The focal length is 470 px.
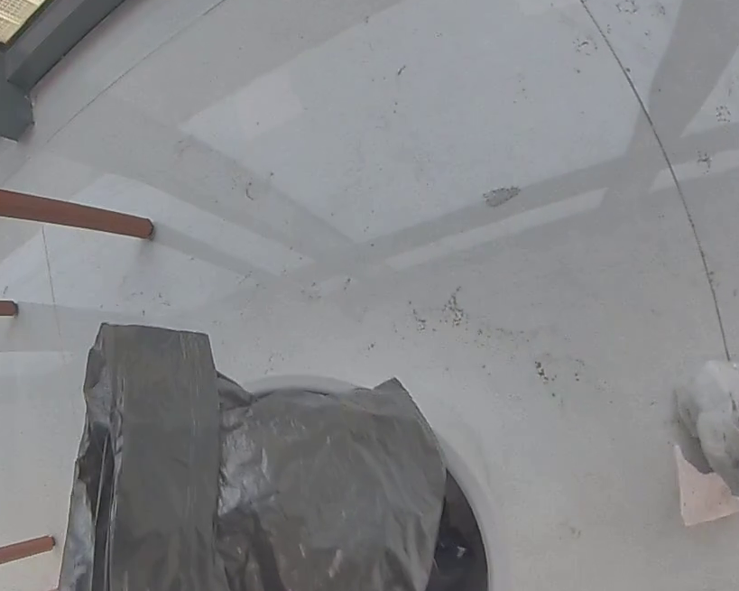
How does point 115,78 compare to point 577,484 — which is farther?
point 115,78

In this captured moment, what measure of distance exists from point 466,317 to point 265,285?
21.7 cm

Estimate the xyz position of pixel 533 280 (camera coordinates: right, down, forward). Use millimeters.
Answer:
(149, -17, 442)

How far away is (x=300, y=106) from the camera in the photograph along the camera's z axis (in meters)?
0.525

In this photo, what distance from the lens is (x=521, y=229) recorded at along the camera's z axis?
0.448 metres

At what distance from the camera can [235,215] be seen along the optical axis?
0.538 metres

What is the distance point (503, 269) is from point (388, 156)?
0.158 m

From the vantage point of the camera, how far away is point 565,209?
43.9 centimetres

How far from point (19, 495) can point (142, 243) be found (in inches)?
20.67

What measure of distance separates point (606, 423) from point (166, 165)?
0.576 metres

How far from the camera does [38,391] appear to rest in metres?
0.620

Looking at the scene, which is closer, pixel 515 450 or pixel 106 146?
pixel 515 450

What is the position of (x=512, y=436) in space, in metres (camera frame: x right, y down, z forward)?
(0.138, 0.124, 0.434)

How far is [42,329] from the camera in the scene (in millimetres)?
630

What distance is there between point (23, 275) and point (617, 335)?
2.760ft

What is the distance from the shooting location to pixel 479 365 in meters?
0.449

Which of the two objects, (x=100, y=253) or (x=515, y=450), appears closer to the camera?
(x=515, y=450)

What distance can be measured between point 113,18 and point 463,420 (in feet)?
2.505

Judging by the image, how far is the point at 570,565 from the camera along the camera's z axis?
0.400m

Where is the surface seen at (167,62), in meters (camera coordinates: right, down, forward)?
(-0.255, -0.337, 0.593)

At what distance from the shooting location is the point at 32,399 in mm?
622
